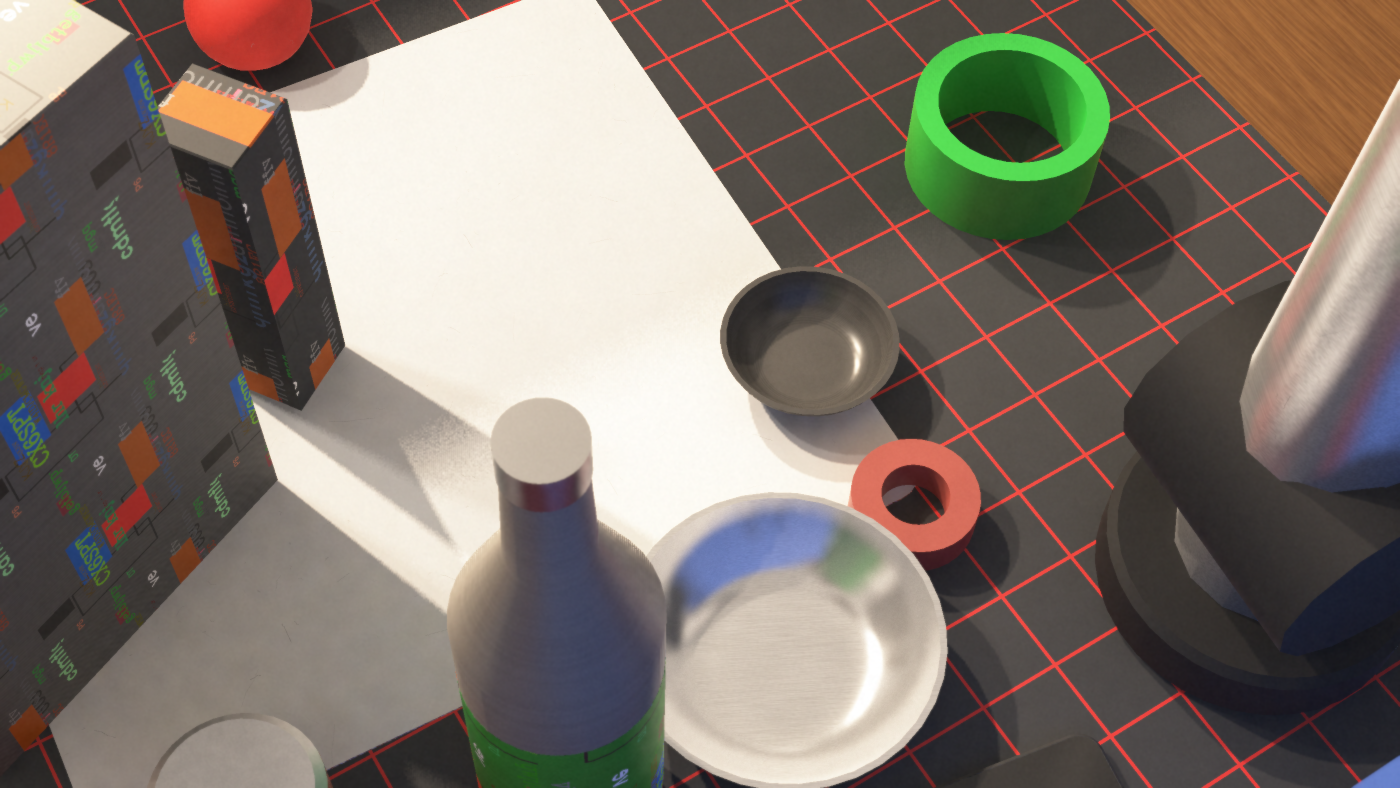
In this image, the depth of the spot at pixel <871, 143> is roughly 102.2 cm.
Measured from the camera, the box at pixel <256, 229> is 80.6 cm away.
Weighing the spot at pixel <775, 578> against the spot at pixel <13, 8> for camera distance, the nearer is the spot at pixel <13, 8>.
